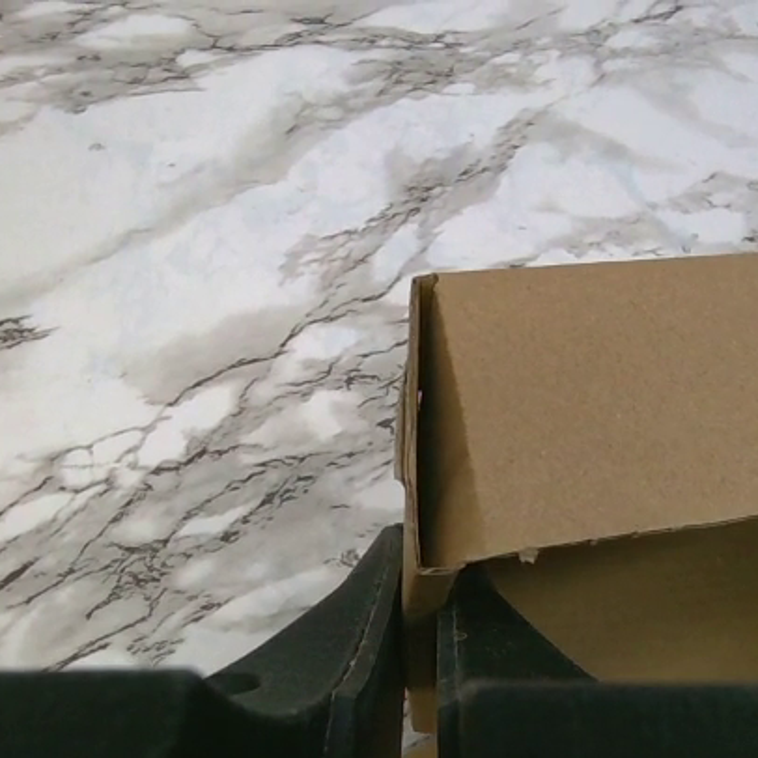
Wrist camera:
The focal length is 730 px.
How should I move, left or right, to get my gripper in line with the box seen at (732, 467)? right
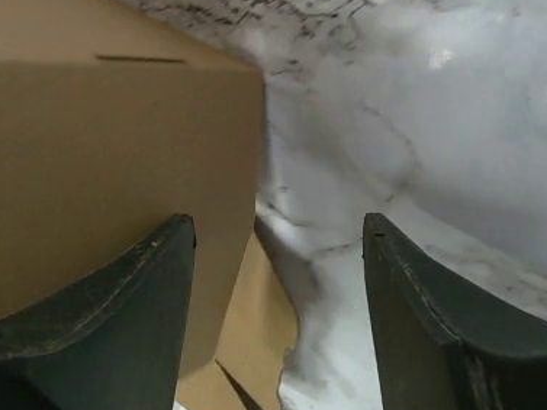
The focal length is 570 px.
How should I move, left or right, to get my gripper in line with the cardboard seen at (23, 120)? left
